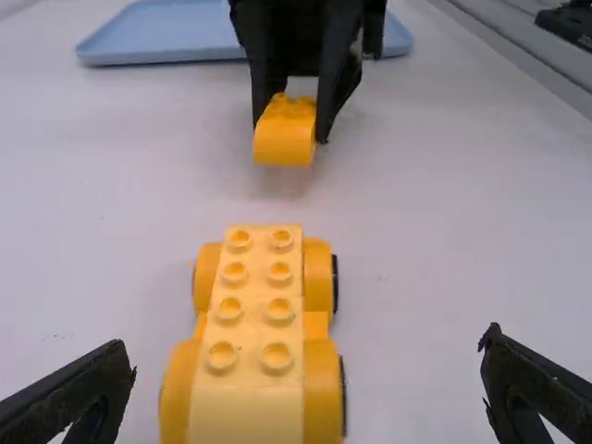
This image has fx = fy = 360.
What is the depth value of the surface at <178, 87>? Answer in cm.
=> 35.0
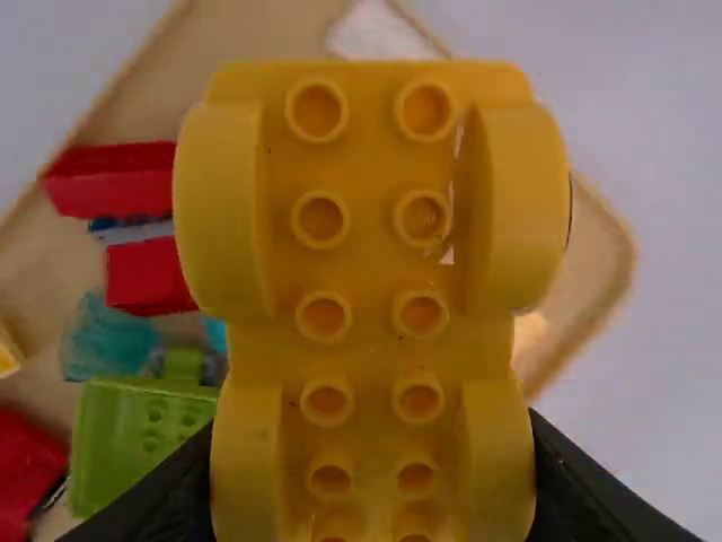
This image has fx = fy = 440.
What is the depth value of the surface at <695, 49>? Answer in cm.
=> 23.6
